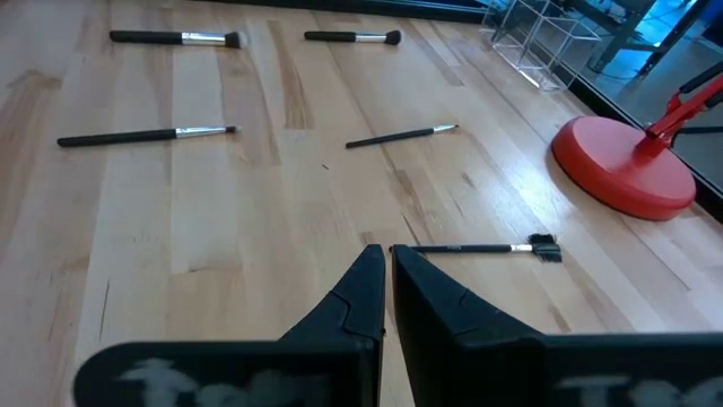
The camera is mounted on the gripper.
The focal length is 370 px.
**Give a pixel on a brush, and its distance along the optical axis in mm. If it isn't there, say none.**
(475,248), 295mm

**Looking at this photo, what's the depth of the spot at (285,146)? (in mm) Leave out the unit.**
332

